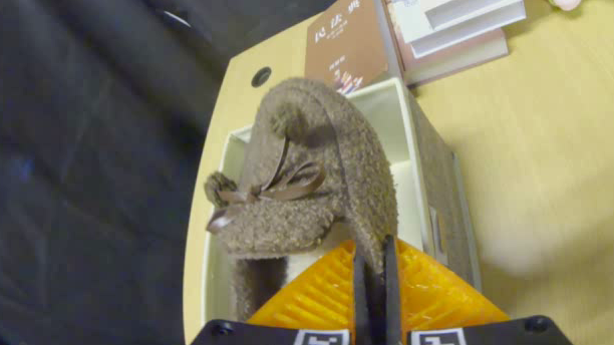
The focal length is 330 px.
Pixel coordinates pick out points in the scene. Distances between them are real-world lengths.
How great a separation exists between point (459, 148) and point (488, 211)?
0.305 ft

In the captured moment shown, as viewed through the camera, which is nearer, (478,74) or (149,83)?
(478,74)

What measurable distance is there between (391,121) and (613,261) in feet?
0.923

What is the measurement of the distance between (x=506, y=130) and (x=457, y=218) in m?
0.144

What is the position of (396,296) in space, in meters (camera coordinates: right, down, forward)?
(0.027, 0.049, 0.101)

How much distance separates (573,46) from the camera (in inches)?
11.31

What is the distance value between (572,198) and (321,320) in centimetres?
30.8

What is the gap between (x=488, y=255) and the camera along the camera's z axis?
295 millimetres

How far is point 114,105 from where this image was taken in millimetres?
704

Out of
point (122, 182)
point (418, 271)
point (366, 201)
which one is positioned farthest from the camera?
point (122, 182)

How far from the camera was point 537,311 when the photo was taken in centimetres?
24.1

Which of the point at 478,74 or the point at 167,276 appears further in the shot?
the point at 167,276

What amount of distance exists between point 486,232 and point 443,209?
0.120 meters

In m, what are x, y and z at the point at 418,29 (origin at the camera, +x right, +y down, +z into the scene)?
(0.135, -0.203, 0.356)

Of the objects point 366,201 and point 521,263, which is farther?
point 521,263

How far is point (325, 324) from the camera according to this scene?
0.307 feet

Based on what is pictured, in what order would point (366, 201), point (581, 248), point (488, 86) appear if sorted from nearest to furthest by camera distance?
point (366, 201)
point (581, 248)
point (488, 86)

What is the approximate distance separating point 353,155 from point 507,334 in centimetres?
10.6

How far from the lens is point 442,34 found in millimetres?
345

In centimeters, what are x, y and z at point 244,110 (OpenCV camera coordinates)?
(-13.0, -13.8, 65.3)

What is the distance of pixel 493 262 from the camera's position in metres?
0.290

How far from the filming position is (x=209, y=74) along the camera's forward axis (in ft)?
2.977

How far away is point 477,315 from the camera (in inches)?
3.28
